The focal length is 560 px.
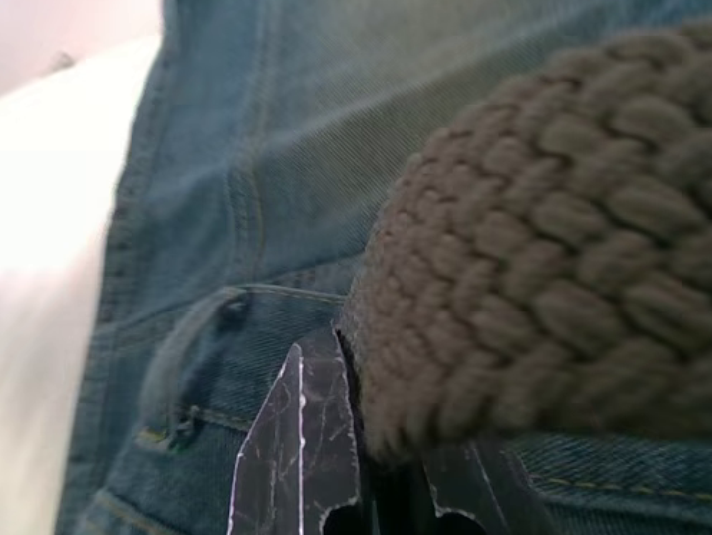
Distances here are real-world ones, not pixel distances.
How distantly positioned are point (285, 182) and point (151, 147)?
10.0 cm

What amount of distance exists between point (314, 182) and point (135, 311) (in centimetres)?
9.0

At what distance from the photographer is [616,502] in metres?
0.120

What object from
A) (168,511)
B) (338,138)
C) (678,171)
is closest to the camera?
(678,171)

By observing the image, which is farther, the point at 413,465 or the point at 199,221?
the point at 199,221

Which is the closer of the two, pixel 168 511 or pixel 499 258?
pixel 499 258

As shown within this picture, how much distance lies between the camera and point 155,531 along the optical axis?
0.536 feet

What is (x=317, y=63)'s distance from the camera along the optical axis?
236mm

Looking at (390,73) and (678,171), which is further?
(390,73)

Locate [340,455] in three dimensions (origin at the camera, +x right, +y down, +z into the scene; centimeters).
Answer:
(-0.2, 2.1, 6.2)

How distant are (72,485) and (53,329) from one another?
0.088 m

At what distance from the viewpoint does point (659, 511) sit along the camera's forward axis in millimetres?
117

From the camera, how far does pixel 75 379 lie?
0.771 ft

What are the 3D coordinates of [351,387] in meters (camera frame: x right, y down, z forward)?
(-0.001, 0.015, 0.072)

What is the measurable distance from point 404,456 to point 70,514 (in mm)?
183

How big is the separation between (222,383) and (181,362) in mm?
20

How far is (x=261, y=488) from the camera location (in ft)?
0.200

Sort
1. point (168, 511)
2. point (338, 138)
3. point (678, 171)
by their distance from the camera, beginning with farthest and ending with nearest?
point (338, 138) → point (168, 511) → point (678, 171)

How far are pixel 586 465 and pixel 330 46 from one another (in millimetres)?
185

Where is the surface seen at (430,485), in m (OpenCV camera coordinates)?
(0.008, 0.024, 0.062)

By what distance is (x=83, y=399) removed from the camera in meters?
0.217

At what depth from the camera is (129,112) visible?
1.035ft

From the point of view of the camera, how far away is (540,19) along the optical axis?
0.607 ft
